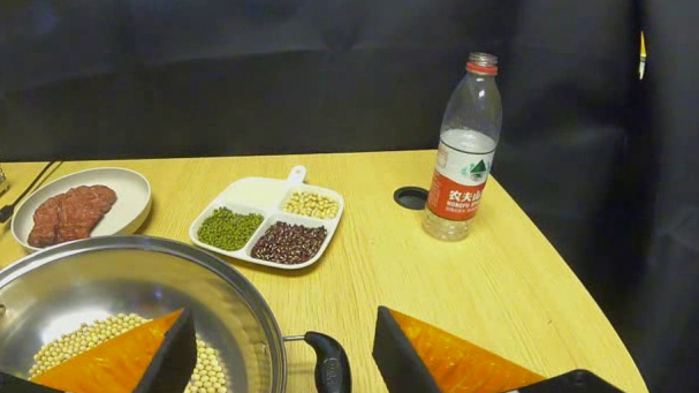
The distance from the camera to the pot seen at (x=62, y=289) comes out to 26 cm.
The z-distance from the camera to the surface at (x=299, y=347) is 29 cm.
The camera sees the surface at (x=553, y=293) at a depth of 35 cm.
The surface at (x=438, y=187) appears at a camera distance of 41 cm.
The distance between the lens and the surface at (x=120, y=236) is 29 cm.
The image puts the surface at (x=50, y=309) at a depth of 24 cm.
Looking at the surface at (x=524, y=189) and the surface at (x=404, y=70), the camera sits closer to the surface at (x=404, y=70).
